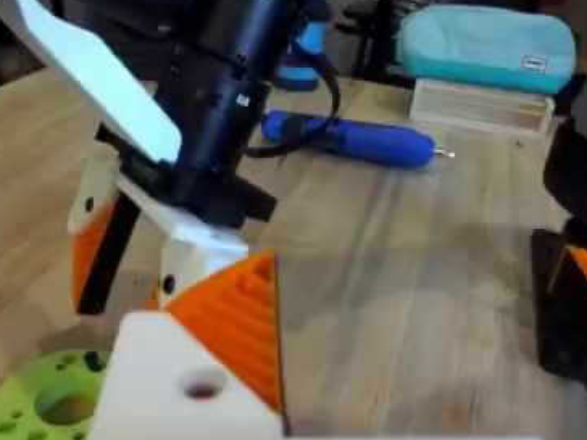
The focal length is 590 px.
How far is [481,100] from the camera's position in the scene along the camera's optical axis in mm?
816

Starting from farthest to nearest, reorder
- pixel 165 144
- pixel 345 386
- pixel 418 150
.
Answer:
1. pixel 418 150
2. pixel 345 386
3. pixel 165 144

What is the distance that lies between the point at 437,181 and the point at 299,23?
1.308ft

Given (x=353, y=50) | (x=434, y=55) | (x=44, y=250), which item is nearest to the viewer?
(x=44, y=250)

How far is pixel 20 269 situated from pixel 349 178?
0.355 m

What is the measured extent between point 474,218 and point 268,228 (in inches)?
8.58

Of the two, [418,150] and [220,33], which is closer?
[220,33]

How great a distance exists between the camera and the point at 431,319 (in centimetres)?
46.4

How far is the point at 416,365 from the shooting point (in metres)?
0.418

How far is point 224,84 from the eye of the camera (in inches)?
11.89

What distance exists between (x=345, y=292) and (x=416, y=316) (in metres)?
0.060

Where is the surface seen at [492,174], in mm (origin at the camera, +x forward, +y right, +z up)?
(708, 238, 54)

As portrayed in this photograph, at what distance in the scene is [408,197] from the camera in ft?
2.095

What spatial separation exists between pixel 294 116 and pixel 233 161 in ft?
1.322

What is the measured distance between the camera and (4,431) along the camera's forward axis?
0.323 metres

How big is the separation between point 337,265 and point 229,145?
0.750ft

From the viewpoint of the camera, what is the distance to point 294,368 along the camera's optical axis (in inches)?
15.94

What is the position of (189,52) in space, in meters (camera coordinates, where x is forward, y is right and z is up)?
(0.306, -0.054, 0.087)

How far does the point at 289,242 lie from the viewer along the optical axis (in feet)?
1.766

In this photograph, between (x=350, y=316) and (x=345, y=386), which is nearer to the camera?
(x=345, y=386)

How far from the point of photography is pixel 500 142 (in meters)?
0.796

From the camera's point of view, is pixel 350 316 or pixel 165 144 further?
pixel 350 316

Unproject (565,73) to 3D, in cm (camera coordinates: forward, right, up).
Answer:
(78.6, 35.8, 19.3)
